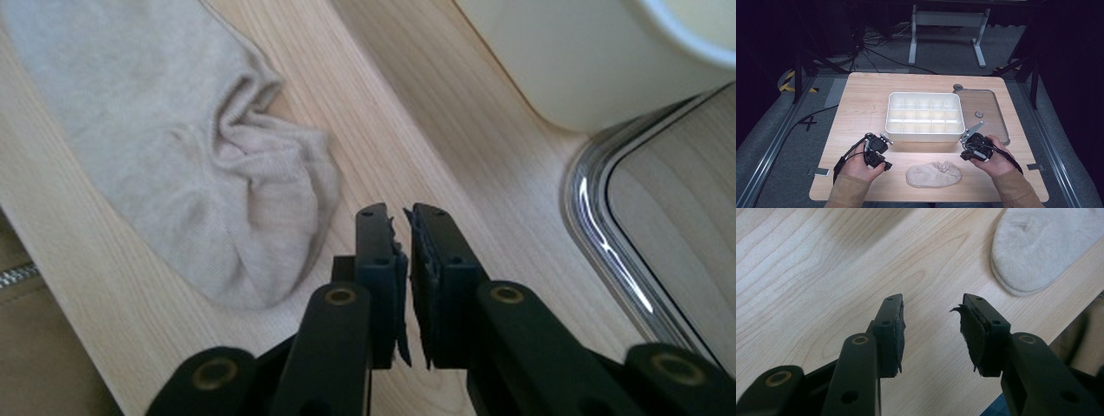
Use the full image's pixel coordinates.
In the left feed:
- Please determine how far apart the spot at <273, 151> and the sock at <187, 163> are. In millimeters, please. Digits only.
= 38
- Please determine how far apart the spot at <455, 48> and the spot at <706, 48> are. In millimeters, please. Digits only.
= 96
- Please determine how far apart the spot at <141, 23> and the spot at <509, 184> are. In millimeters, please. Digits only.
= 177
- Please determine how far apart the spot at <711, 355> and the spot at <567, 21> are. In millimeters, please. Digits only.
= 149
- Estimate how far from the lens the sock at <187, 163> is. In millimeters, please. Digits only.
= 163
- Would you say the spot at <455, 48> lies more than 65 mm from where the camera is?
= yes
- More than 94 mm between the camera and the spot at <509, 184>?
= yes
